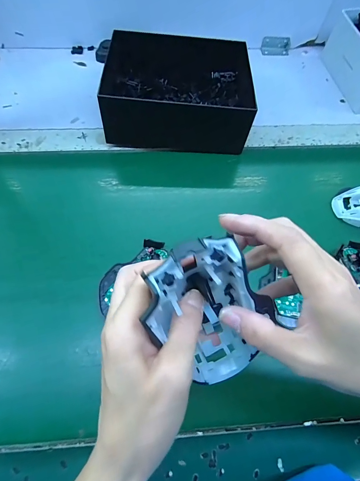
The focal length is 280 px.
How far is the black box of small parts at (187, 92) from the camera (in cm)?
47.8
